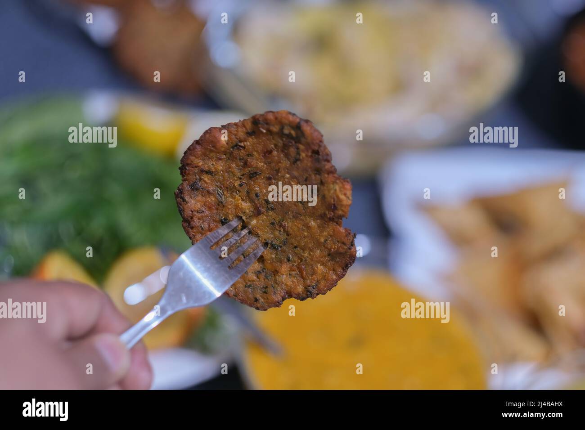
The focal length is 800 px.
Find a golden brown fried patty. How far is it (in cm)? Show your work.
Position in the image: (275, 223)
Edges: (222, 126), (326, 291)
Apparent span = sqrt((326 - 222)**2 + (291 - 126)**2) = 195 px
Physical span ~ 7.4 cm
Depth = focal length * physical span / apparent span = 800 * 7.4 / 195 = 30.4 cm
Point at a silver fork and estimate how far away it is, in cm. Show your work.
Position in the image: (198, 277)
Edges: (124, 342), (249, 231)
Apparent span = sqrt((249 - 124)**2 + (342 - 231)**2) = 167 px
Physical span ~ 6.4 cm
Depth = focal length * physical span / apparent span = 800 * 6.4 / 167 = 30.7 cm
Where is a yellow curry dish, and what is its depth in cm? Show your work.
Position in the image: (364, 342)
Edges: (249, 344), (477, 347)
Apparent span = sqrt((477 - 249)**2 + (347 - 344)**2) = 228 px
Physical span ~ 14.8 cm
Depth = focal length * physical span / apparent span = 800 * 14.8 / 228 = 51.9 cm
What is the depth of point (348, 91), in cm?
65.9
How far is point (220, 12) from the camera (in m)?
0.675
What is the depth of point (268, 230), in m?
0.309
